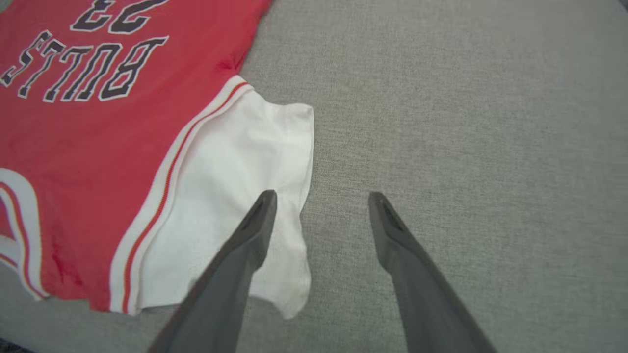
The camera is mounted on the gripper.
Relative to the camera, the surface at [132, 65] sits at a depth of 190 millimetres.
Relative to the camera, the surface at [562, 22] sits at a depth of 205 millimetres.
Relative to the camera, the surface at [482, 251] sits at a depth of 132 millimetres.
